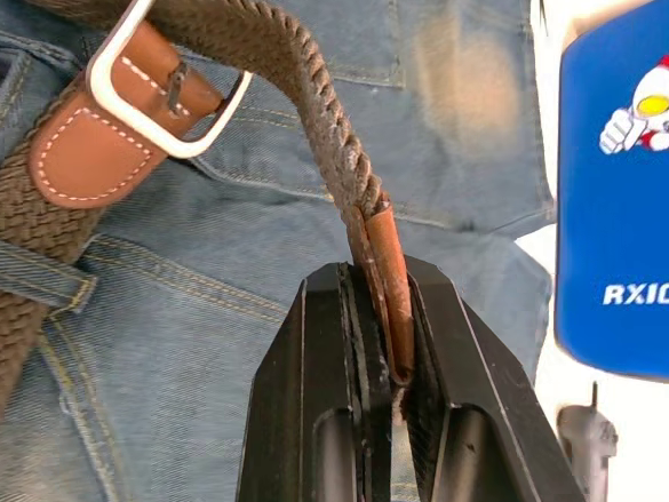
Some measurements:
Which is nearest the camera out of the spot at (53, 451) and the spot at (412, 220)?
the spot at (53, 451)

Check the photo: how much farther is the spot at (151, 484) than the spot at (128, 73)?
5.9 cm

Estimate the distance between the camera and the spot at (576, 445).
43.9 cm

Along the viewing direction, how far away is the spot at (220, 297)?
20.1 cm

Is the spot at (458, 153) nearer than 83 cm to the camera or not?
yep

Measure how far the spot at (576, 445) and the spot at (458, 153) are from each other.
31.6 cm

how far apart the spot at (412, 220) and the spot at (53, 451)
22.9 cm

